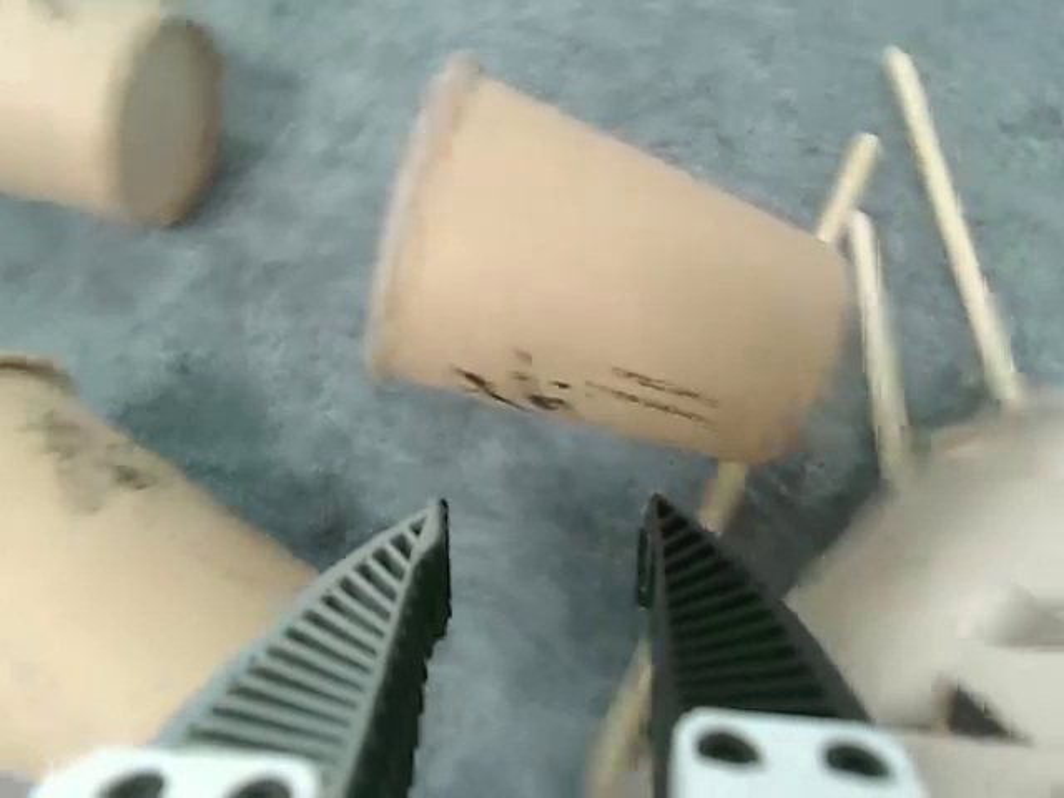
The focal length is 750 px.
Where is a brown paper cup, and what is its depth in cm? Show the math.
Position in the image: (567, 278)
Edge pixels: (579, 419), (645, 155)
Size in pixels = sqrt((645 - 579)**2 + (419 - 155)**2) = 272 px
Physical size ~ 5.5 cm
Depth = focal length * physical size / size in pixels = 750 * 5.5 / 272 = 15.2 cm
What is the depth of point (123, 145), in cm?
17.2
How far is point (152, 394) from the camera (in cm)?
19.7
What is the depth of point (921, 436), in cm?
19.7
